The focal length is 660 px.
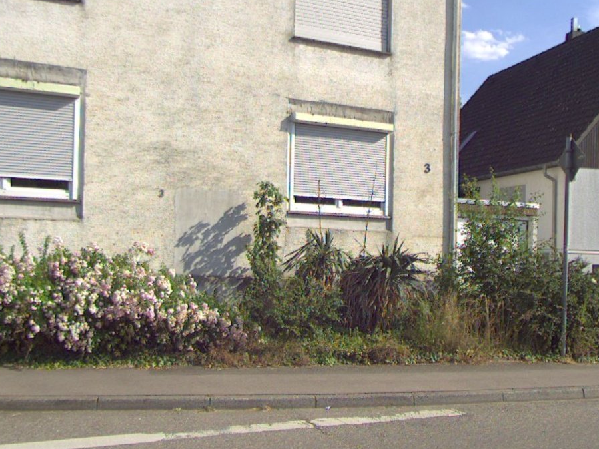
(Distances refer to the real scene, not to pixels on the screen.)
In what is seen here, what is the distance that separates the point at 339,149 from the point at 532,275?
3.75 metres

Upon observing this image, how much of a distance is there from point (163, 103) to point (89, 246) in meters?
2.98

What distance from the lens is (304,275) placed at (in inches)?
316

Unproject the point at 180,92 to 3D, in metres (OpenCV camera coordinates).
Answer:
(-1.81, -1.94, 10.09)

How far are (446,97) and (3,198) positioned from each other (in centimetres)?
776

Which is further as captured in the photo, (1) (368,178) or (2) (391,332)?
(1) (368,178)

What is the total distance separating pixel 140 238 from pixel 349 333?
116 inches

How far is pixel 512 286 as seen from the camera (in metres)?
8.98

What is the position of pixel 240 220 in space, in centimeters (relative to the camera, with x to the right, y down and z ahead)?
(-93, -5, 1043)

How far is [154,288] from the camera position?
24.7ft

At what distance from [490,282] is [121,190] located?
5.53m

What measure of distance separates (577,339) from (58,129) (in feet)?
25.3

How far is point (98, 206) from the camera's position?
9.50 metres

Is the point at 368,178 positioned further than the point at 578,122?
No

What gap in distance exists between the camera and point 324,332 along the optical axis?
26.2ft

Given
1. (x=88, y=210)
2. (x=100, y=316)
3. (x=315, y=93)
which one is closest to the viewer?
(x=100, y=316)

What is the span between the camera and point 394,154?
1172cm

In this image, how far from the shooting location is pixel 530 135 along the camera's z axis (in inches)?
908

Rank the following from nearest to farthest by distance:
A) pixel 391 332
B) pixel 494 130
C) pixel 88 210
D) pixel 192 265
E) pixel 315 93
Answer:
pixel 391 332 < pixel 88 210 < pixel 192 265 < pixel 315 93 < pixel 494 130

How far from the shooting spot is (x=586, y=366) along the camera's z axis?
308 inches

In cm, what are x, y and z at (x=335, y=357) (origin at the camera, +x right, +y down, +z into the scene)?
(43, 150, 769)

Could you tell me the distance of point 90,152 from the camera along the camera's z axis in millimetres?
9482

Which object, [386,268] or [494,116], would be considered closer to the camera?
[386,268]
